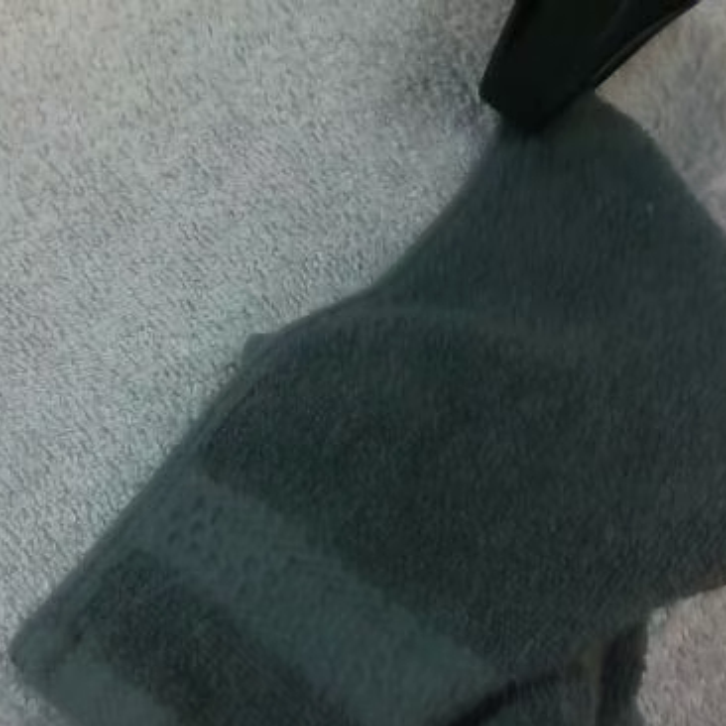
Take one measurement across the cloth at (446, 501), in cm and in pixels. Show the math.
Actual size ≈ 13.4 cm
Endpoints: (254, 346), (640, 657)
Apparent size = √((640 − 254)² + (657 − 346)²) = 496 px
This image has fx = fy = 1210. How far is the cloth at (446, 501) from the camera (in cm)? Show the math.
Depth = focal length × actual size / apparent size = 1210 × 13.4 / 496 = 32.7 cm
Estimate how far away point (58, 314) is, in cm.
32.8
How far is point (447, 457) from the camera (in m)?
0.325
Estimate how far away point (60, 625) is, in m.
0.301
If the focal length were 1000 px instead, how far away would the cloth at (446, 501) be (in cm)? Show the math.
Depth = focal length × actual size / apparent size = 1000 × 13.4 / 496 = 27.0 cm
